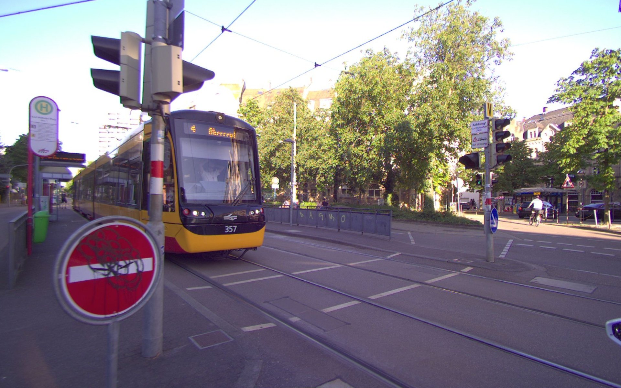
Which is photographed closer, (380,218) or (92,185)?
(380,218)

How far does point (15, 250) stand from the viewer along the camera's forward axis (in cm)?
597

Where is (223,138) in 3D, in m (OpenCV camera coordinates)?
(-2.11, -1.31, 7.47)

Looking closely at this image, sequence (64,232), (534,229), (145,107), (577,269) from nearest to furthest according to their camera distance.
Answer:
(145,107) → (577,269) → (64,232) → (534,229)

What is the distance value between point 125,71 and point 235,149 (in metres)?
5.09

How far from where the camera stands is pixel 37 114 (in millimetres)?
7463

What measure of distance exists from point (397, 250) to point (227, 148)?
504 cm

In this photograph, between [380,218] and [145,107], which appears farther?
[380,218]

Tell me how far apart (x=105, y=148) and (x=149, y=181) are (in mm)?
11949

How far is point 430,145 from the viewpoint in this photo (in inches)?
673

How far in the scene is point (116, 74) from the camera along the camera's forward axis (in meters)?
2.52

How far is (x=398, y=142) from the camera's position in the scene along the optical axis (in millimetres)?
17773

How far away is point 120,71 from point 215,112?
4.72m

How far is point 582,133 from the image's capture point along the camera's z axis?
68.3ft

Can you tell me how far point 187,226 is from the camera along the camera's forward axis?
626 centimetres

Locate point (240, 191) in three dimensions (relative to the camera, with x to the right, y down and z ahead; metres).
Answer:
(-1.64, -0.11, 7.26)

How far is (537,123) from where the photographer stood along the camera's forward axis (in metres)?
60.1

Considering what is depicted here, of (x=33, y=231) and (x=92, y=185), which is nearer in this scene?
(x=33, y=231)

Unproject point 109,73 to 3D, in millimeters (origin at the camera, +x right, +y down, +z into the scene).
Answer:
(-1472, -851, 2302)

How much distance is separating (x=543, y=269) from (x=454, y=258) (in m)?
1.73

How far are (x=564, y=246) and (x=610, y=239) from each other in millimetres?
4498

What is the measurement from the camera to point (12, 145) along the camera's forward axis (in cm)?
5775

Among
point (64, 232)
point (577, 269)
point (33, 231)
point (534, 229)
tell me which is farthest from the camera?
point (534, 229)
